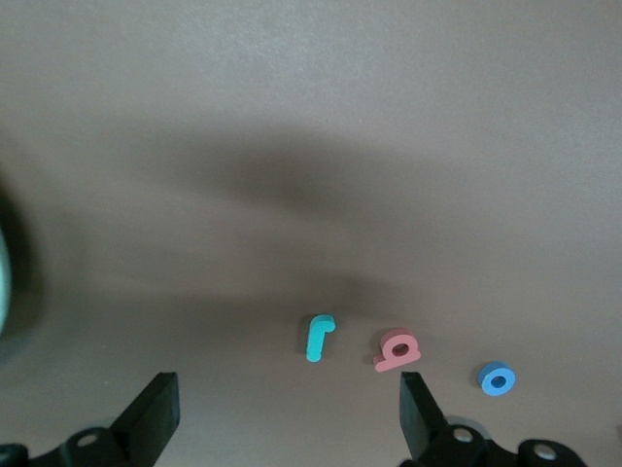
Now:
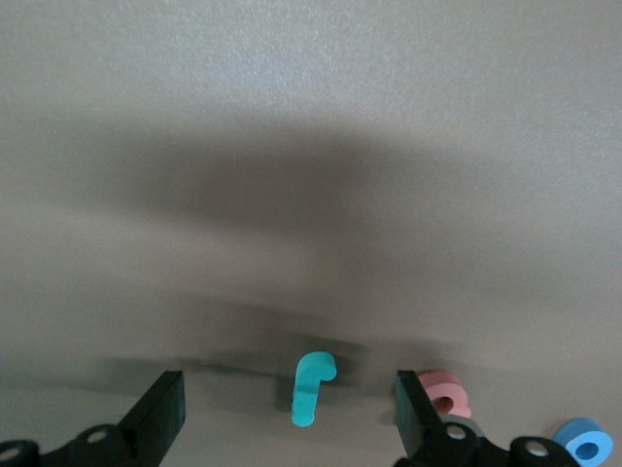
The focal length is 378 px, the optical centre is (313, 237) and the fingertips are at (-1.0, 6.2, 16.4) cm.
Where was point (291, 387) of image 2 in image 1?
[306, 337]
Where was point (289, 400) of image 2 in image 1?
[305, 345]
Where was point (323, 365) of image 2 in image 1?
[326, 323]
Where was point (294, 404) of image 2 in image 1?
[308, 348]
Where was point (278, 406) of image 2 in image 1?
[297, 350]
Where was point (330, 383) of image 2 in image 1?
[331, 333]
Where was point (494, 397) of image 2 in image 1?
[436, 346]
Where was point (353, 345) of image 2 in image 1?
[345, 307]
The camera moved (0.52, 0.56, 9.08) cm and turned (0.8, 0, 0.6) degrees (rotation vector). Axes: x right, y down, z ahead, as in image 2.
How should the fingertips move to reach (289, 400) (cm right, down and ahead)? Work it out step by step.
Same point in image 1: (305, 345)
Lens distortion: small
With the camera's turn undone = (305, 345) rotated by (-0.8, 0, -0.6) degrees = (306, 351)
Parallax in y = 351 - 400 = -49 px
Pixels from centre = 351 - 237 = 114 px
Depth = (focal length * move down - pixels from centre * move ahead) / parallax = (378 * 0.56 - 114 * 9.08) / (-49) = (211.68 - 1035.12) / (-49) = -823.44 / (-49) = 16.8 cm
Right of the camera = (x - centre x) * depth / focal length = (289 - 313) * 16.8 / 378 = -1.1 cm
Down from the camera = (y - centre y) * depth / focal length = (400 - 237) * 16.8 / 378 = 7.2 cm
Offset = (right, down, depth) - fingertips = (-1.1, 7.2, 16.8) - (-1.0, 6.2, 16.4) = (-0.1, 1.0, 0.4) cm
Would the fingertips close on that exact spot? maybe
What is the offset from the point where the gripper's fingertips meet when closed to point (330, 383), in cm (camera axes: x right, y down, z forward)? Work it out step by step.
Same point in image 1: (331, 333)
Lens distortion: small
With the camera's turn undone = (331, 333) rotated by (-0.8, 0, -0.6) degrees = (332, 338)
Parallax in y = 338 - 383 = -45 px
Pixels from centre = 338 - 237 = 101 px
Depth = (focal length * move down - pixels from centre * move ahead) / parallax = (378 * 0.56 - 101 * 9.08) / (-45) = (211.68 - 917.08) / (-45) = -705.4 / (-45) = 15.7 cm
Right of the camera = (x - centre x) * depth / focal length = (330 - 313) * 15.7 / 378 = 0.7 cm
Down from the camera = (y - centre y) * depth / focal length = (383 - 237) * 15.7 / 378 = 6.1 cm
Offset = (right, down, depth) - fingertips = (0.7, 6.1, 15.7) - (-1.0, 6.2, 16.4) = (1.7, -0.1, -0.7) cm
Would the fingertips close on that exact spot? yes
